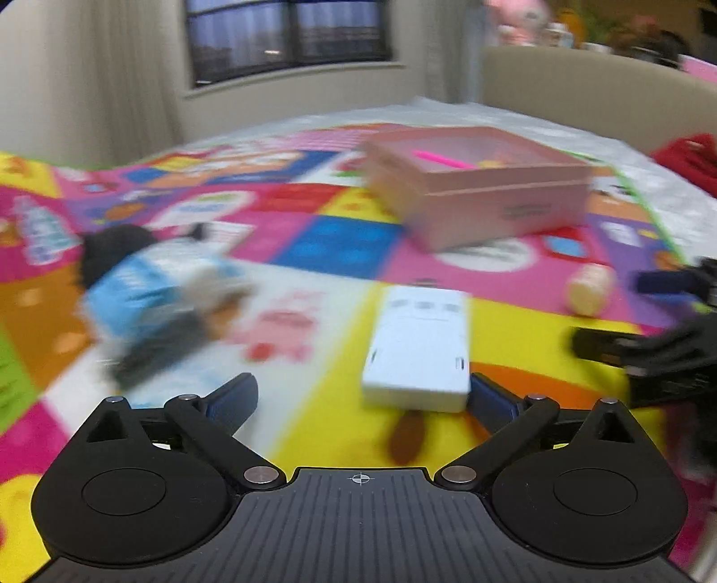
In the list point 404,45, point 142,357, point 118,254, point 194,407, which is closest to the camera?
point 194,407

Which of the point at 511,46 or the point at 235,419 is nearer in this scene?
the point at 235,419

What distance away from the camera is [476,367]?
0.541 feet

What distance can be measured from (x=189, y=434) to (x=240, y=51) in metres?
2.305

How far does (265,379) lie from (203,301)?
0.069 meters

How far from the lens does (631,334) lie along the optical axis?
12.7cm

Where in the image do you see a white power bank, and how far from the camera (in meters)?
(419, 350), 0.144 meters

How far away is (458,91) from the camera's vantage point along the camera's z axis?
1965 mm

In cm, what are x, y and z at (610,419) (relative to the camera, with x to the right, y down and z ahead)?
(7.4, 3.7, 7.4)

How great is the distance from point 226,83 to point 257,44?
338mm

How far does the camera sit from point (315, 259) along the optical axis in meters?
0.268

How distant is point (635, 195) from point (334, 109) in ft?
6.626

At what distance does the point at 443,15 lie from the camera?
1.627m

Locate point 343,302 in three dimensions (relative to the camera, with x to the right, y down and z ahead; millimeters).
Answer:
(-12, 5, 220)

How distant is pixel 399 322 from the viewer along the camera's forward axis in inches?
6.33

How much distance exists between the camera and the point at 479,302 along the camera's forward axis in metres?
0.210

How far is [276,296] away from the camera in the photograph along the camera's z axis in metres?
0.231

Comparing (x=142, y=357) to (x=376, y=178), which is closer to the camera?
(x=142, y=357)
